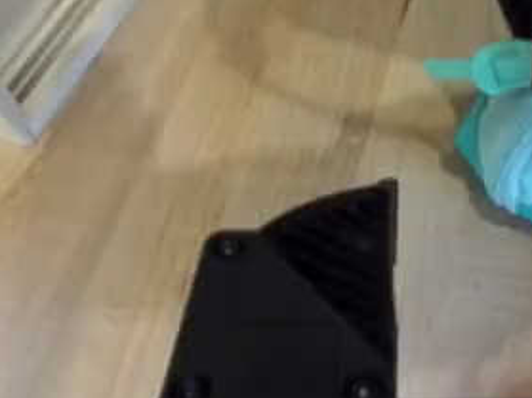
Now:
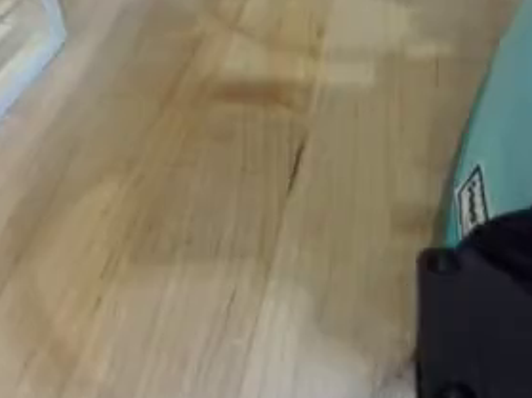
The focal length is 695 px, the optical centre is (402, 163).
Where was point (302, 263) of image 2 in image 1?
[408, 80]
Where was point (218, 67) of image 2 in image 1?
out of view
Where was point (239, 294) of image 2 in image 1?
[357, 101]
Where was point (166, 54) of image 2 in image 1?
out of view
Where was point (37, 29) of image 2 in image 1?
out of view
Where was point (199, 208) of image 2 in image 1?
[326, 32]
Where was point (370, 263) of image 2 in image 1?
[466, 82]
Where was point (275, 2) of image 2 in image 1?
out of view
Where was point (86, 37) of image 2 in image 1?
out of view
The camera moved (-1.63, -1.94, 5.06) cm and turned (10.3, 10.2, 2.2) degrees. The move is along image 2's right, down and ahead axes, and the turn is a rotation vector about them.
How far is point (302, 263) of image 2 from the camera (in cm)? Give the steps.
In image 1: (408, 80)
Lens distortion: small
Corrected for the turn = (408, 80) rotated by (-10.3, -10.2, -2.2) degrees = (282, 208)
Shift in y = 208 - 263 = -55 px
Pixels from centre = 208 - 163 = 45 px
Depth = (focal length * move down - pixels from centre * move ahead) / shift = (695 * (-1.94) - 45 * 5.06) / (-55) = (-1348.3 - 227.7) / (-55) = -1576 / (-55) = 28.7 cm
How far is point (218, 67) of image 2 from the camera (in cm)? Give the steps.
In image 1: out of view, so can't triangulate
Estimated depth ≈ 34.2 cm
